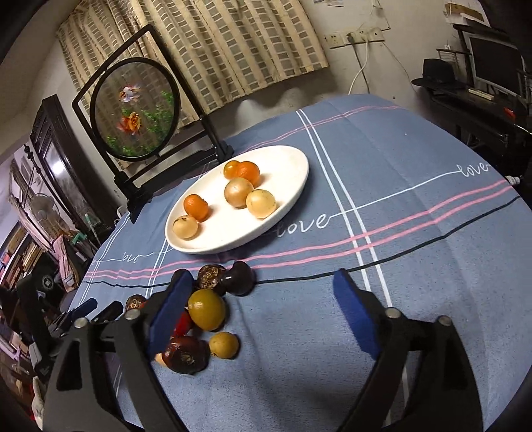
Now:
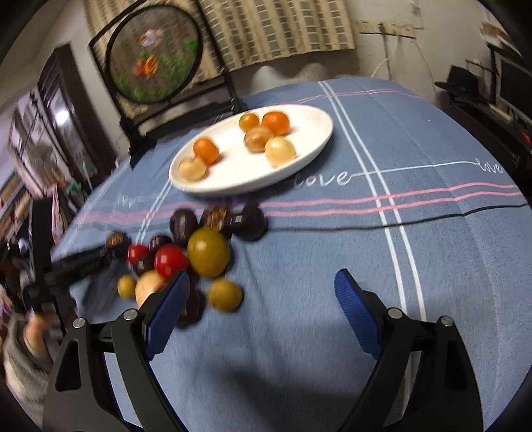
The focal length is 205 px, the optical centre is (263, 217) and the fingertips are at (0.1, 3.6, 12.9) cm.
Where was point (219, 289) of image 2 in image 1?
[218, 339]
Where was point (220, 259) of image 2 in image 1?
[217, 314]
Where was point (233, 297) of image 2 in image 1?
[231, 345]
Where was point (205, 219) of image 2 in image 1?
[200, 279]
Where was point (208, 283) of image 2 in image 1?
[209, 335]
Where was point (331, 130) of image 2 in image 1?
[307, 170]
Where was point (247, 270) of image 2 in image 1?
[241, 322]
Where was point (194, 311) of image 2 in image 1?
[200, 359]
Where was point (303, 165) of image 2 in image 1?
[284, 213]
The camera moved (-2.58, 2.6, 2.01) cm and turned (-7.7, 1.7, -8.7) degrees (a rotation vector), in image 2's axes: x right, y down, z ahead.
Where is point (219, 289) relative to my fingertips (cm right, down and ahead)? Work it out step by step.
Same point in image 1: (218, 339)
Lens distortion: too large to triangulate
Depth by eye ≈ 13.7 cm
Right of the camera ≈ -3.1 cm
Down from the camera ≈ 5.1 cm
From the fingertips = (right, down, depth) - fingertips = (-3.1, 5.1, 13.7) - (0.1, 3.6, 12.9) = (-3.2, 1.5, 0.8) cm
Would the fingertips close on that exact spot? maybe
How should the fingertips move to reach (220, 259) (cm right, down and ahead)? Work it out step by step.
Same point in image 1: (217, 314)
Lens distortion: too large to triangulate
Depth by eye ≈ 16.1 cm
Right of the camera ≈ -3.5 cm
Down from the camera ≈ 3.5 cm
From the fingertips = (right, down, depth) - fingertips = (-3.5, 3.5, 16.1) - (0.1, 3.6, 12.9) = (-3.6, -0.1, 3.2) cm
Would the fingertips close on that exact spot? no
